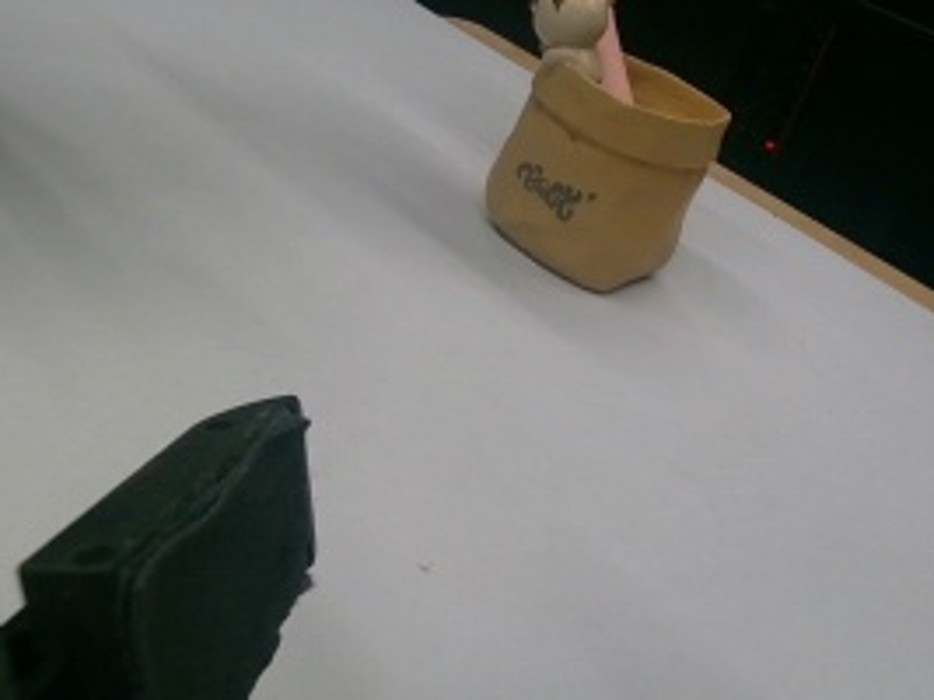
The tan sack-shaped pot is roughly 7.4 centimeters across.
